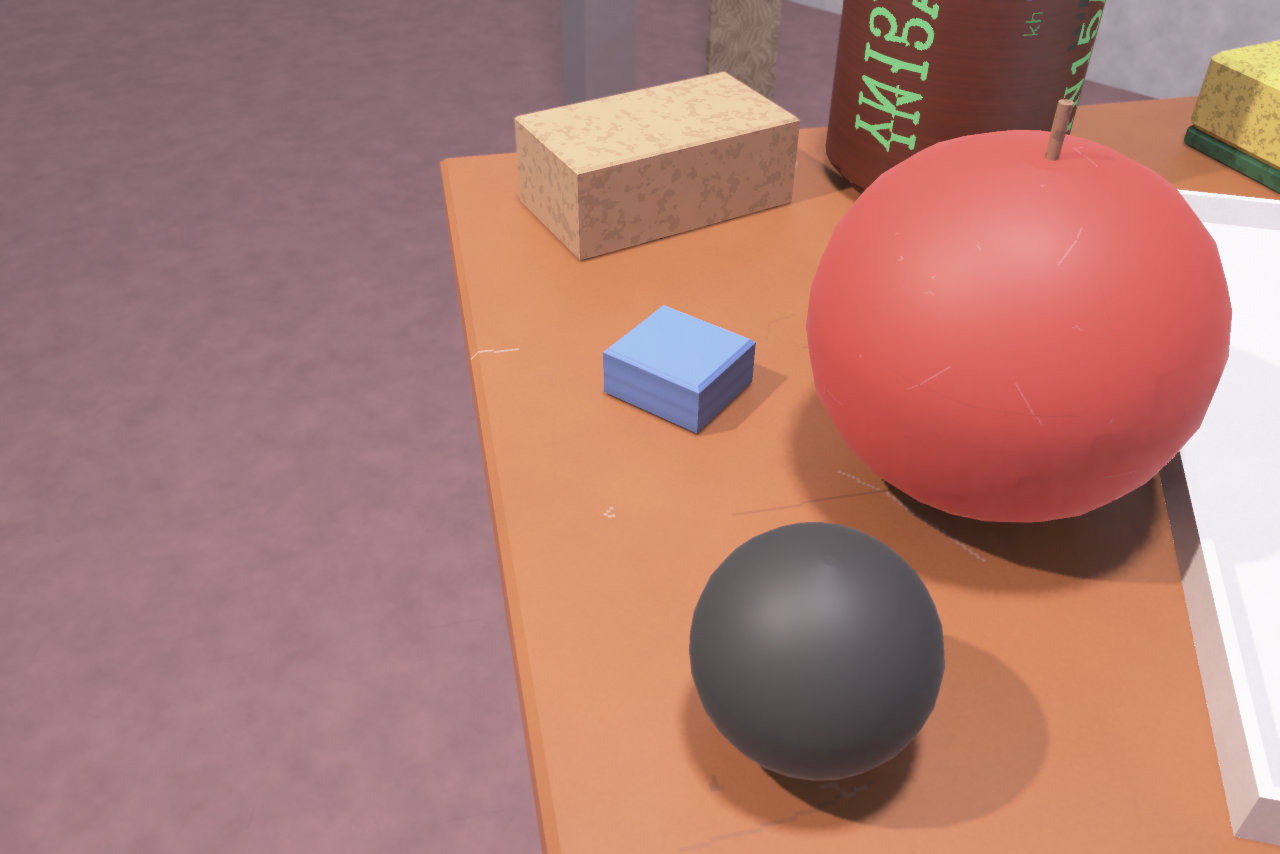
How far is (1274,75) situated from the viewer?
1.092ft

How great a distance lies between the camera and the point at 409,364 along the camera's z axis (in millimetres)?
1852

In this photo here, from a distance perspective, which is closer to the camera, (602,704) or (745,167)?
(602,704)

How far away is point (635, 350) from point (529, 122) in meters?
0.10

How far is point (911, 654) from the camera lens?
16.0 centimetres

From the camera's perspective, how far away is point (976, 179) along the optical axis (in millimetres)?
193

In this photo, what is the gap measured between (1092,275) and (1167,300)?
14 millimetres

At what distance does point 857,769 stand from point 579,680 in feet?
0.17

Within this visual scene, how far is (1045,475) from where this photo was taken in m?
0.19

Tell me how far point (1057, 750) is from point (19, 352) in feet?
6.65

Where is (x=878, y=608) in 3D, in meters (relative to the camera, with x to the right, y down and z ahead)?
(0.034, 0.026, 0.159)

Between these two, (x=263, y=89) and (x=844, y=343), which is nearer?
(x=844, y=343)

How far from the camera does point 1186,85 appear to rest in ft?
8.79

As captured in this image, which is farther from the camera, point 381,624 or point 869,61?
point 381,624

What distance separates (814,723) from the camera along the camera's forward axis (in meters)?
0.16

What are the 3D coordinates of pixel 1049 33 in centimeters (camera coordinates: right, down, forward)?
(10.6, -10.2, 28.7)

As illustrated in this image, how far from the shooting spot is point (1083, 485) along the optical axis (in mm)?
194
